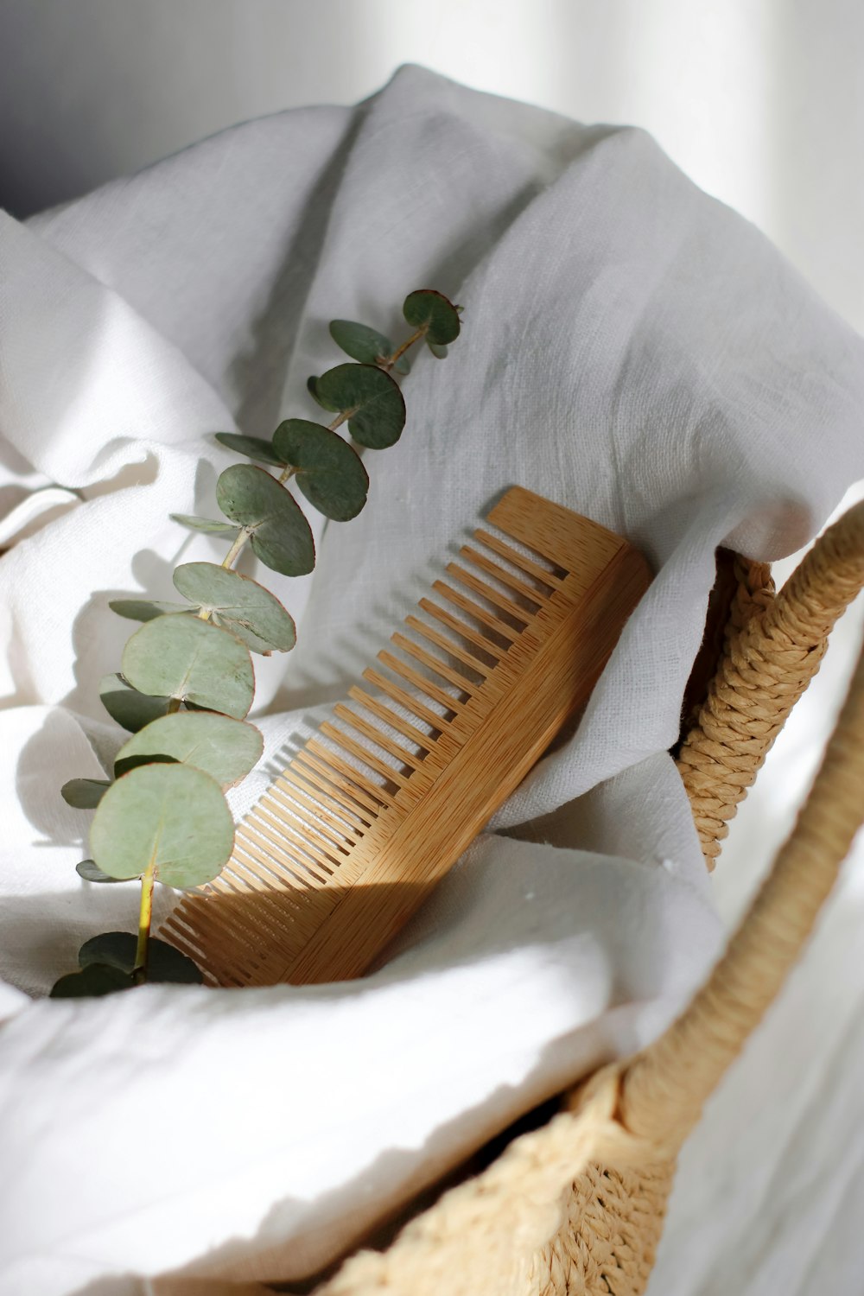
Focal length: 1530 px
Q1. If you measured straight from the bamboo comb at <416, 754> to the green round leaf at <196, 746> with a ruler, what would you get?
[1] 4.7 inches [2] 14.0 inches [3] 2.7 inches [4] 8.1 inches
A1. 3

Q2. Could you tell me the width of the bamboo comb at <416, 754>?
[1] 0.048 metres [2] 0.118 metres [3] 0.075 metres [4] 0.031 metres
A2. 1

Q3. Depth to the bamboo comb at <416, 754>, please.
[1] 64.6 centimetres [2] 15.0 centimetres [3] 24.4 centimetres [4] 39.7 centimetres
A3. 4

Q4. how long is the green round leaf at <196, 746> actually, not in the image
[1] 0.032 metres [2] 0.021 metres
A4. 1

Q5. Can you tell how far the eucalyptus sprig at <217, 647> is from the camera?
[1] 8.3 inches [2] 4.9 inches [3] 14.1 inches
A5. 3

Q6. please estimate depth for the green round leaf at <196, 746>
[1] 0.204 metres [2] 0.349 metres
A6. 2

